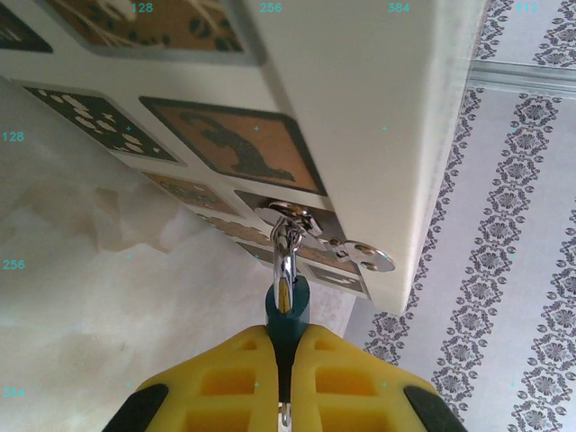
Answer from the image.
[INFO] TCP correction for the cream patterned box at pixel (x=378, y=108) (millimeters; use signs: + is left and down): [-12, -65]
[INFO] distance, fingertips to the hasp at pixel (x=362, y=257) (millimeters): 34
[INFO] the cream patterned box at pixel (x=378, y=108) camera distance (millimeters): 45
